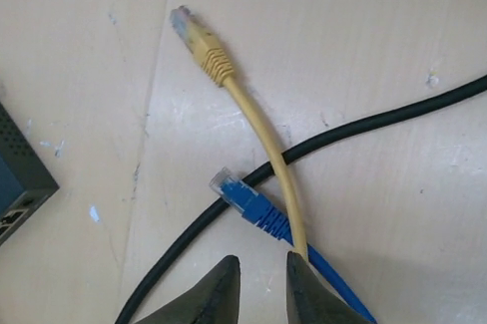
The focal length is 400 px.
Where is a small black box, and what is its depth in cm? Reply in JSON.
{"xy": [2, 179], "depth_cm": 20.8}
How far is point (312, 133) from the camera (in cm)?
19.2
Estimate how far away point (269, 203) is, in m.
0.19
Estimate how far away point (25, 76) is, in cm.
22.7
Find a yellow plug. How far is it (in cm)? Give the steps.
Pixel: (205, 45)
Edge pixels: (191, 51), (214, 36)
Size in pixels = √((214 - 191)² + (51 - 36)²) = 27 px
Actual size ≈ 1.4 cm
Depth = focal length × actual size / size in pixels = 400 × 1.4 / 27 = 20.7 cm
